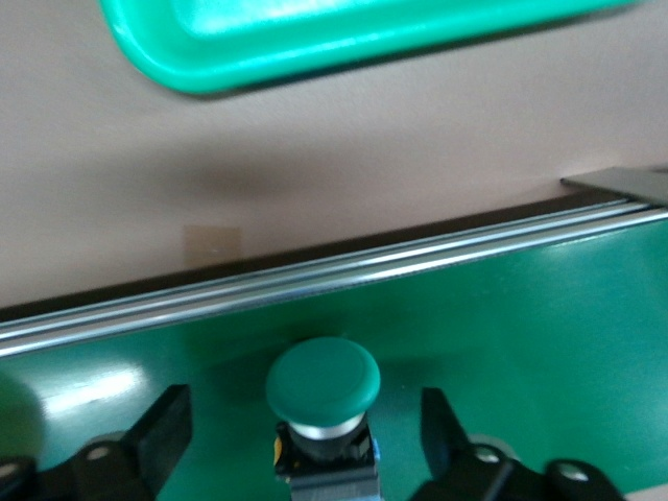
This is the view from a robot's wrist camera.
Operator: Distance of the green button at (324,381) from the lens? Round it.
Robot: Approximately 6 in
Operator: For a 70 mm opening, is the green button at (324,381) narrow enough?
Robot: Yes
